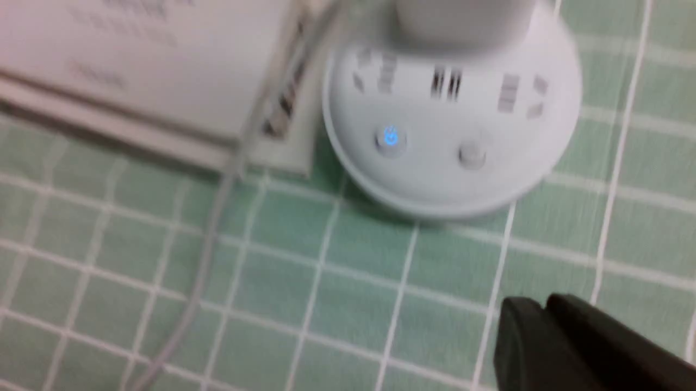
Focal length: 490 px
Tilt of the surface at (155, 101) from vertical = 89 deg
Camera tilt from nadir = 15 deg
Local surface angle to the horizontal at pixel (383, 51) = 2 deg
